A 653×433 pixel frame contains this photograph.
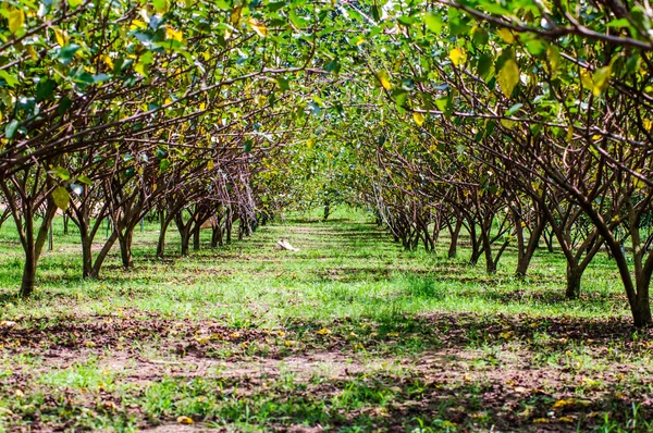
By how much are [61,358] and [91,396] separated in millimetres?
1367

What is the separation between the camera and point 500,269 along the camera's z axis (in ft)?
52.0

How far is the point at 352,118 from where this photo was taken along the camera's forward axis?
10.7 metres

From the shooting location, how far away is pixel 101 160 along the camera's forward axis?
7688 millimetres

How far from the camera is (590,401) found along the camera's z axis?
4590 mm

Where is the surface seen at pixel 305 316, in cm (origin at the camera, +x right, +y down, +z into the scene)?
(-25, 117, 814)

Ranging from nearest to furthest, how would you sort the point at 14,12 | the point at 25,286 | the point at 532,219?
the point at 14,12, the point at 25,286, the point at 532,219

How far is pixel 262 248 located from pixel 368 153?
992 cm

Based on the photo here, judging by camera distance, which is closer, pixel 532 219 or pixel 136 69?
pixel 136 69

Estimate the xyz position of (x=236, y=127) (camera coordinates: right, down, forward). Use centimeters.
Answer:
(-132, -130, 1013)

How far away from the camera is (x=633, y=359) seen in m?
5.82

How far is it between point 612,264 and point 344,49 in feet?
49.1

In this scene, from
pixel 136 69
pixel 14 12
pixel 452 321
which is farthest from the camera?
pixel 452 321

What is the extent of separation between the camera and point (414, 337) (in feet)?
22.6

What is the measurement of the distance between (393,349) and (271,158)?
686 cm

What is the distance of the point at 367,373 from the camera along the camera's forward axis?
17.8 feet

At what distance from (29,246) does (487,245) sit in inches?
356

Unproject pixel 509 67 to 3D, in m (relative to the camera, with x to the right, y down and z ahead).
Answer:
(0.70, -0.57, 2.63)

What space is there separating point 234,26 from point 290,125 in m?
7.82

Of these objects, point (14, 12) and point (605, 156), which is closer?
point (14, 12)

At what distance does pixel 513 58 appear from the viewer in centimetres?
268

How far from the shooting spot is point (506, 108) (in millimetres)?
6191

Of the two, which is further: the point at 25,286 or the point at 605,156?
the point at 25,286
